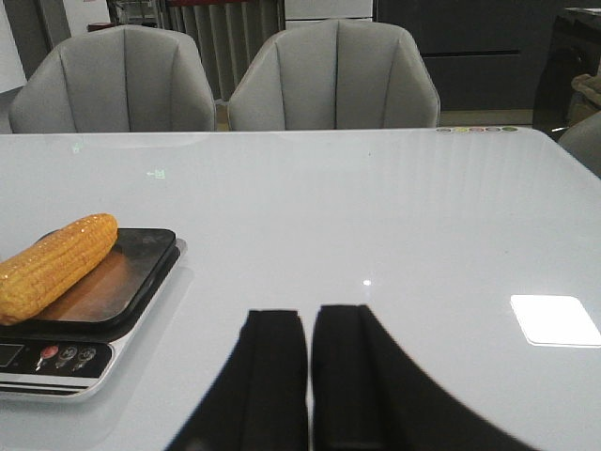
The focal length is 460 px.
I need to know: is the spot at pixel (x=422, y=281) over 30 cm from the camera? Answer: Yes
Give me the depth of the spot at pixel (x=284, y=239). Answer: 51.5 cm
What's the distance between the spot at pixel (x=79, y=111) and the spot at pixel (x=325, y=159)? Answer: 74.4 cm
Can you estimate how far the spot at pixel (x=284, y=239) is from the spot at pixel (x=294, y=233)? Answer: 1.6 cm
